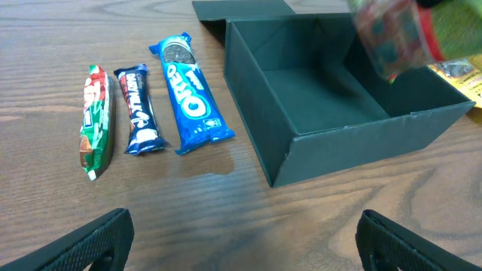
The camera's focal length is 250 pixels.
Prompt: Tell me: left or right, which way does the blue Oreo pack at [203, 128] have to move in this photo to be in line with the gripper?
Response: Right.

Prompt: Look at the yellow packet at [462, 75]. Is the blue Oreo pack farther from the camera than that, or closer?
Response: Closer.

Prompt: left or right: which way must the yellow packet shift to be centred horizontally in the frame?
Response: Left.

Prompt: On the screen, to get to the yellow packet, which vertical direction does the blue Oreo pack need to take?
Response: Up.

